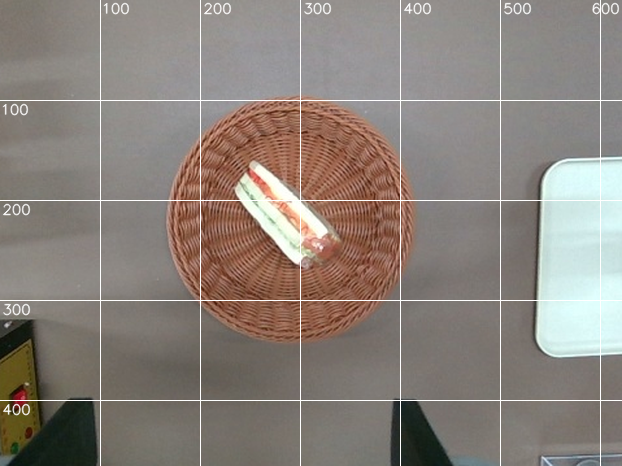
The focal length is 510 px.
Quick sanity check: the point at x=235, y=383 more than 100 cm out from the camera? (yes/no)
No.
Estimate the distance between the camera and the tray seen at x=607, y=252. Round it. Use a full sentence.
The estimated depth of the tray seen at x=607, y=252 from the camera is 65 cm.
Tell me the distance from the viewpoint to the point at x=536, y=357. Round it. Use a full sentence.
The point at x=536, y=357 lies at roughly 67 cm from the camera.
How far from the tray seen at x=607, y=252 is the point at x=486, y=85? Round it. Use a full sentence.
A straight line from the point at x=486, y=85 to the tray seen at x=607, y=252 would be 26 cm long.
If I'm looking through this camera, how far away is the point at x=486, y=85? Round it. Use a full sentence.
In this image, the depth of the point at x=486, y=85 is roughly 62 cm.
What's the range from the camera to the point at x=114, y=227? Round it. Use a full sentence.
The range from the camera to the point at x=114, y=227 is 61 cm.
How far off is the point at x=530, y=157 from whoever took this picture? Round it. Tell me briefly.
The depth of the point at x=530, y=157 is 63 cm.
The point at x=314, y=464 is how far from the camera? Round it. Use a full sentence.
As far as I can tell, the point at x=314, y=464 is 66 cm from the camera.
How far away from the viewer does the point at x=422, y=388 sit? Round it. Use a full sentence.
The point at x=422, y=388 lies at roughly 68 cm from the camera.
